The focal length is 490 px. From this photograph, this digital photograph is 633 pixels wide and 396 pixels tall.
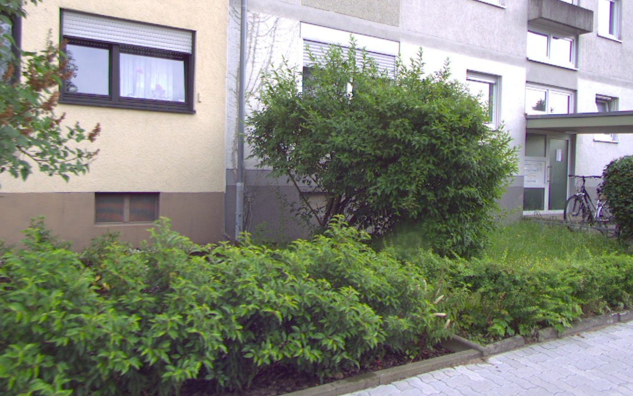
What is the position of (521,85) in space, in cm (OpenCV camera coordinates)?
(494, -262, 1215)

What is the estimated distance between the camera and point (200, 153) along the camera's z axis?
300 inches

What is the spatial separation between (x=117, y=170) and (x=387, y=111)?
4.01 m

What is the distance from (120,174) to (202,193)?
4.30ft

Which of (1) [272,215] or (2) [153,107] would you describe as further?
(1) [272,215]

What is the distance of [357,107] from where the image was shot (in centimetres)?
619

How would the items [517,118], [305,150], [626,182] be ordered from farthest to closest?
[517,118], [626,182], [305,150]

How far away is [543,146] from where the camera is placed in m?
13.0

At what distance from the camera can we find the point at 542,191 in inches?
517

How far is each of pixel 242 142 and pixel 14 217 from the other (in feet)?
11.5

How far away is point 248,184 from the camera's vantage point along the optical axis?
8.11 metres

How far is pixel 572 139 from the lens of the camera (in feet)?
44.6

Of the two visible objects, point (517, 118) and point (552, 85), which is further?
point (552, 85)

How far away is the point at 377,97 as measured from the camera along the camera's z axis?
528 centimetres

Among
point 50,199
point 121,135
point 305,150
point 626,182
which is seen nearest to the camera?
point 305,150

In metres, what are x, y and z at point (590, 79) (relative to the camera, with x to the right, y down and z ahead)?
(7.48, -3.16, 13.94)

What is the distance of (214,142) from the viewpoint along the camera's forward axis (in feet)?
25.4

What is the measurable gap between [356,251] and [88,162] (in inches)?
155

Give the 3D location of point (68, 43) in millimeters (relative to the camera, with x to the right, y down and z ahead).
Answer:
(-5443, -3251, 10173)

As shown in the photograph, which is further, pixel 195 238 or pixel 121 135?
pixel 195 238

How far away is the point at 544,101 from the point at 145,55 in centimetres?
1016

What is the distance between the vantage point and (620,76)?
14.8m

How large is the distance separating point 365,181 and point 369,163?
0.66 ft
